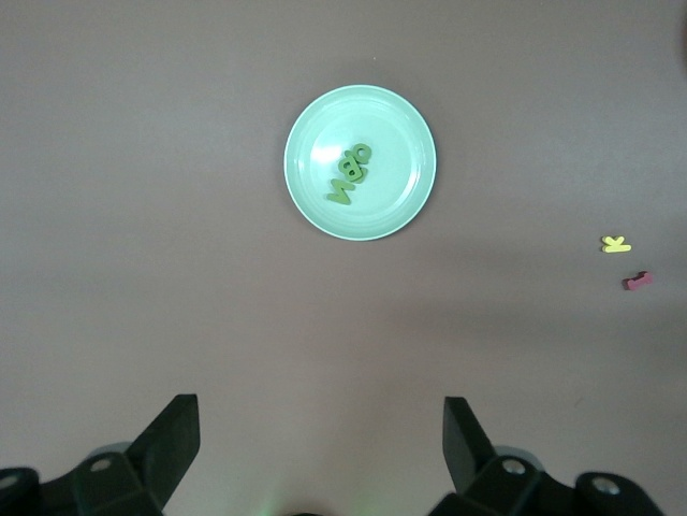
Question: How far away does the surface at <555, 117> sit from the point where this was shot? [cm] Leave out the unit.
Answer: 55

Question: does the camera sit more than 100 centimetres from the surface at <520, 178>
Answer: Nope

Question: Tell me the distance from the camera to the surface at <608, 197>. [cm] Leave out the unit.
Answer: 56

Question: does the surface at <514, 212> exceed 80 centimetres in distance from the camera
Answer: Nope

Question: How far off is the surface at <511, 241> from whoever took this picture? [cm] Leave out the unit.
Answer: 58

Question: Estimate how far the surface at <511, 241> lies from the surface at <608, 197> in the physical scene. [cm] Leave out the unit.
Answer: 14

